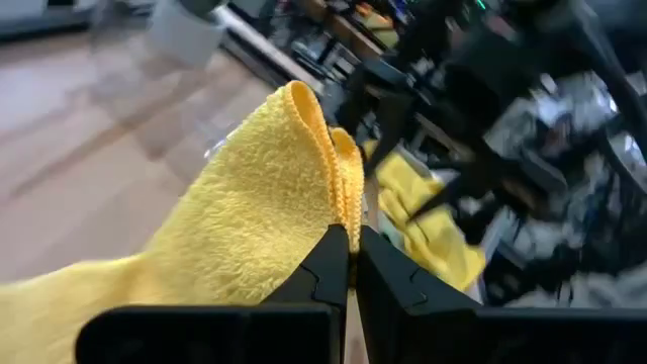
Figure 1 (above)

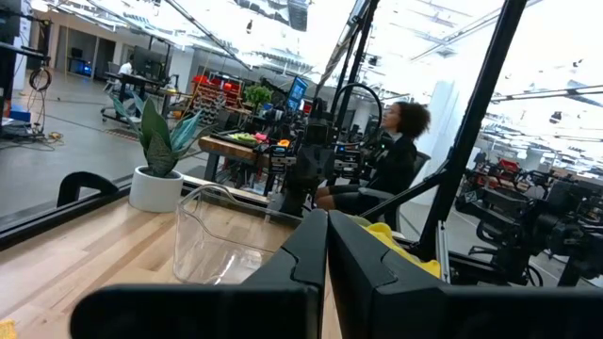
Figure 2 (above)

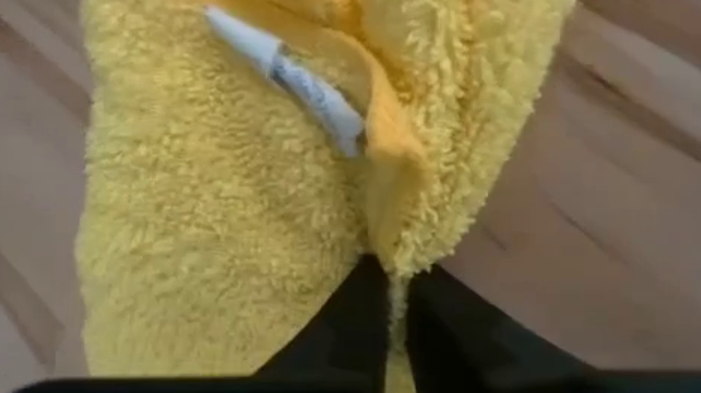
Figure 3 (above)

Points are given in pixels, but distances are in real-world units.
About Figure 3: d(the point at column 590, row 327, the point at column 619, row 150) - 4 cm
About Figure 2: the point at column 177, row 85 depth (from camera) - 502 cm
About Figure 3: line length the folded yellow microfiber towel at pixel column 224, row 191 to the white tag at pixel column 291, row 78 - 3 cm
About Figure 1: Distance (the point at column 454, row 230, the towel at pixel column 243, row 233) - 49 cm
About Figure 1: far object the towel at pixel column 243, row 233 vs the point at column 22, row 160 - the point at column 22, row 160
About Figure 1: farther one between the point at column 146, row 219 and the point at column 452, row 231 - the point at column 452, row 231
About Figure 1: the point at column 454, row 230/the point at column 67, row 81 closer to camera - the point at column 67, row 81
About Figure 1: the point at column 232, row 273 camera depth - 14 cm
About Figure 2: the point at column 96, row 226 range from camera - 51 cm
